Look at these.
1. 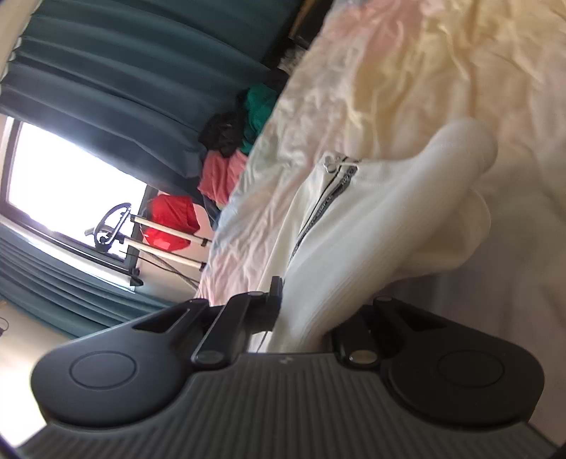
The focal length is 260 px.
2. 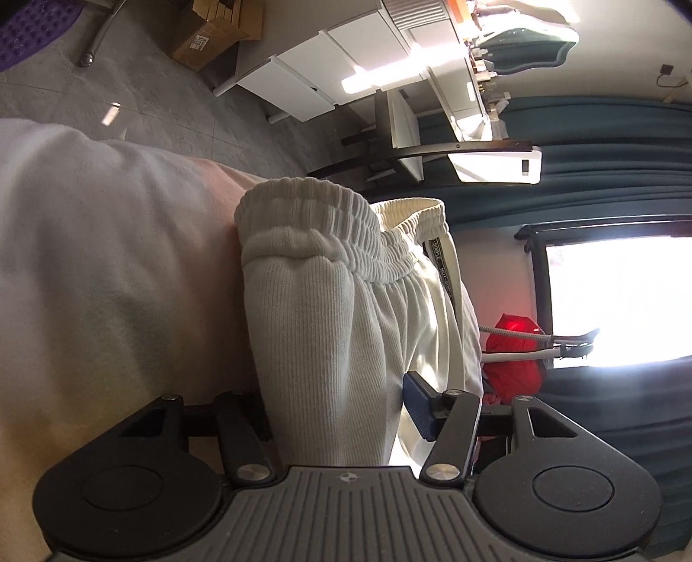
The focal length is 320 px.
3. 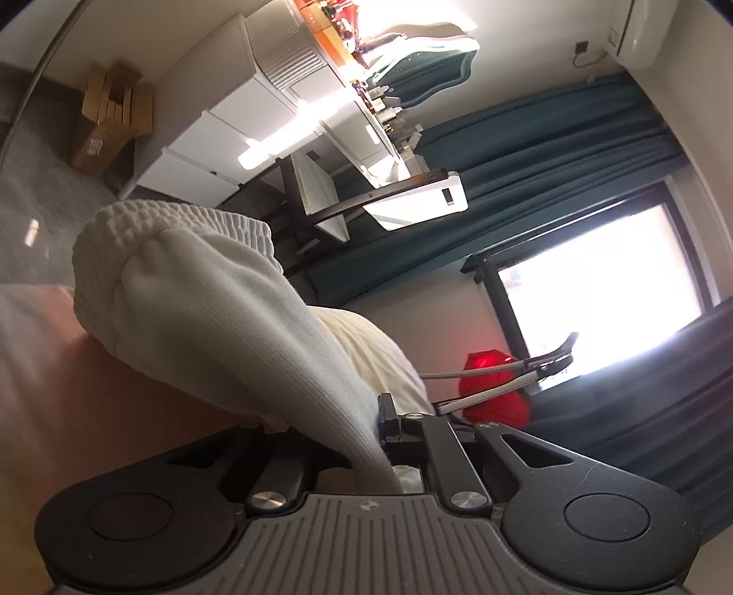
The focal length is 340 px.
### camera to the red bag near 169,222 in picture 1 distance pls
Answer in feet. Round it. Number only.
4

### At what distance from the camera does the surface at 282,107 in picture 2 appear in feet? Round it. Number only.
3

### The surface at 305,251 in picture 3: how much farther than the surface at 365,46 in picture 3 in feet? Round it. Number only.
3

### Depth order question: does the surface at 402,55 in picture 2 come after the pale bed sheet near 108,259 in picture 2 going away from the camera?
yes

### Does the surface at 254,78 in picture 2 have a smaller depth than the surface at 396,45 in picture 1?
no

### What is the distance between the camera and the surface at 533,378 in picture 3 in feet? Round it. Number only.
4

